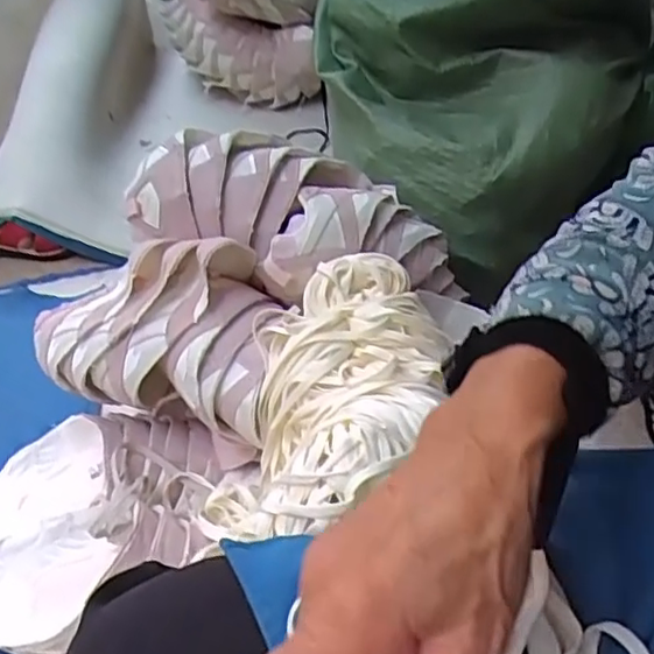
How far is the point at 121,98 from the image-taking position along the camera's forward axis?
1572 millimetres

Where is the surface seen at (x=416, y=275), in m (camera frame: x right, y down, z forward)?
(0.097, -0.055, 0.774)

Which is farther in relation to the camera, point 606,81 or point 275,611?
point 606,81

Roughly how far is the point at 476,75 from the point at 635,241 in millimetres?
686

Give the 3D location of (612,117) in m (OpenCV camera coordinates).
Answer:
(0.351, -0.258, 0.882)

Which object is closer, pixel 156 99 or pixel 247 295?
pixel 247 295

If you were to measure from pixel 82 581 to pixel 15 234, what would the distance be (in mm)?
748

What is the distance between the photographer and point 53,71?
1.473 metres

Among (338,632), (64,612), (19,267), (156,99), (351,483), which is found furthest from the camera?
(156,99)

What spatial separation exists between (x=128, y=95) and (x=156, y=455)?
3.686 ft

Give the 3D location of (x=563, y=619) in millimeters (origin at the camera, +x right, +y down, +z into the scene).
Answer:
(111, 137, 340)

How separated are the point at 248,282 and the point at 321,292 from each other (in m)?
0.122

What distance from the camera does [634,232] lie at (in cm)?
33.8

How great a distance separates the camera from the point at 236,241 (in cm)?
71.9

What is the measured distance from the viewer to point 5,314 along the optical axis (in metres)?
1.074

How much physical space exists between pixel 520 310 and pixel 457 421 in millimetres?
67

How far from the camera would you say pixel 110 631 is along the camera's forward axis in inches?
13.53

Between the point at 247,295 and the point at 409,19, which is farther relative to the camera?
the point at 409,19

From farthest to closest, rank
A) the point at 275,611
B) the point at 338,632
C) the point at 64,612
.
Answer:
the point at 64,612
the point at 275,611
the point at 338,632

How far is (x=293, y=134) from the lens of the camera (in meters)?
1.535

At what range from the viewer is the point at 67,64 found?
1.485m

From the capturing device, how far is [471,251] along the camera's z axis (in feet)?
3.029

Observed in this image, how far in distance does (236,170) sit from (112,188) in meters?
0.853
